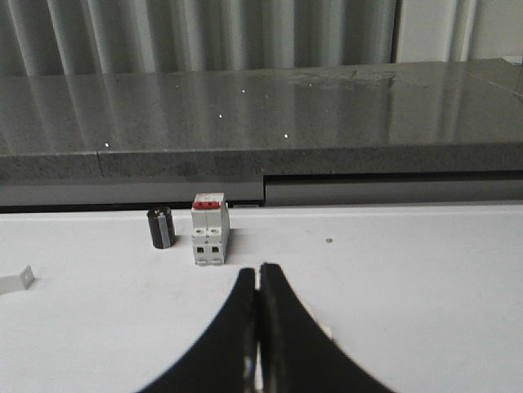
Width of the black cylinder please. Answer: ~29 mm
